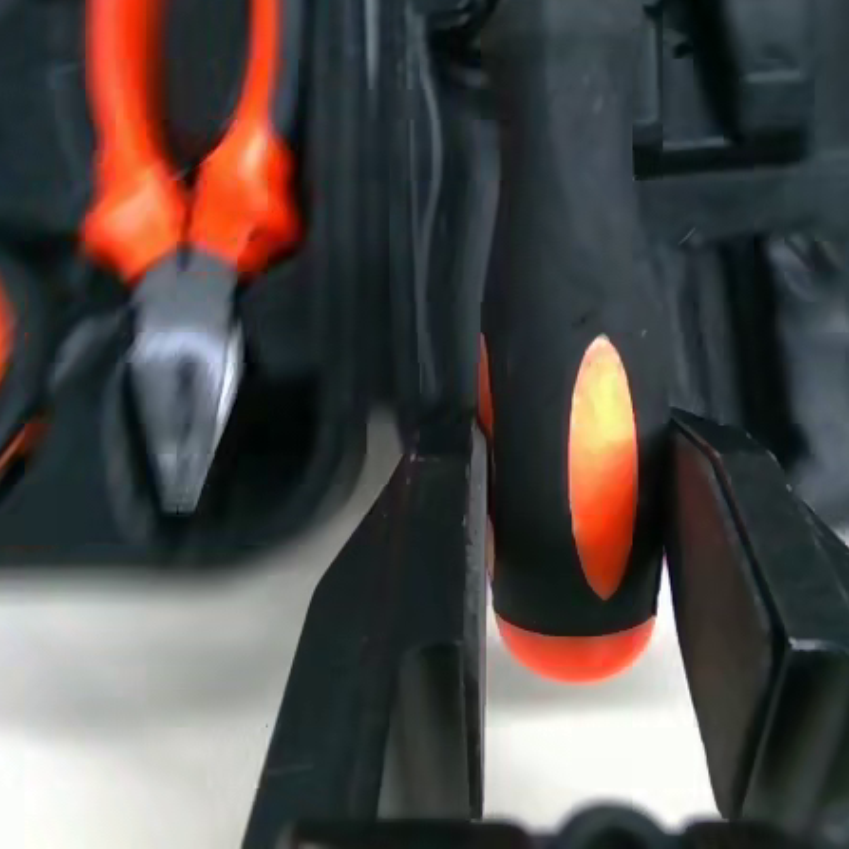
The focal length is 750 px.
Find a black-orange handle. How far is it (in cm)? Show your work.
Location: (572, 321)
Endpoints: (485, 332), (661, 332)
Size in pixels = 661 - 485 = 176 px
Physical size ≈ 2.0 cm
Depth = focal length * physical size / size in pixels = 750 * 2.0 / 176 = 8.5 cm
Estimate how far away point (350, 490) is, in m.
0.126
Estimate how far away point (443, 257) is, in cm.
13.5
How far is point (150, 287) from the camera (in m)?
0.131
